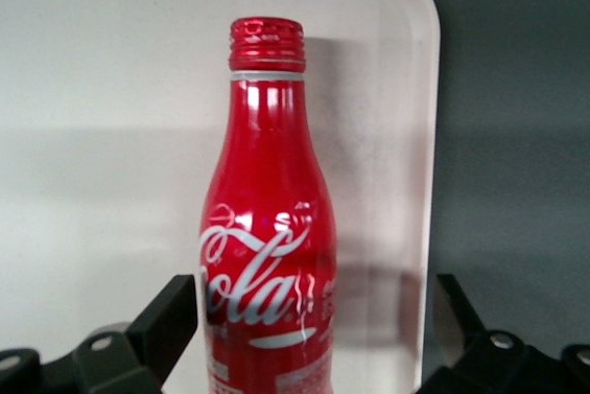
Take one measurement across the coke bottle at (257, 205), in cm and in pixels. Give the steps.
Physical size ≈ 4.5 cm
Edge pixels: (205, 205), (330, 205)
Apparent size = 330 - 205 = 125 px
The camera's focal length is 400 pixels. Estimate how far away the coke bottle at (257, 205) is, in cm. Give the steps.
Distance = focal length · physical size / apparent size = 400 · 4.5 / 125 = 14.4 cm
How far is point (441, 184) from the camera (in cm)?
18.9
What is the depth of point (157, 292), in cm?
19.3
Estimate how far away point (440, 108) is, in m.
0.186
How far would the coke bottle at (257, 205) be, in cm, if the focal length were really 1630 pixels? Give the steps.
Distance = focal length · physical size / apparent size = 1630 · 4.5 / 125 = 58.7 cm
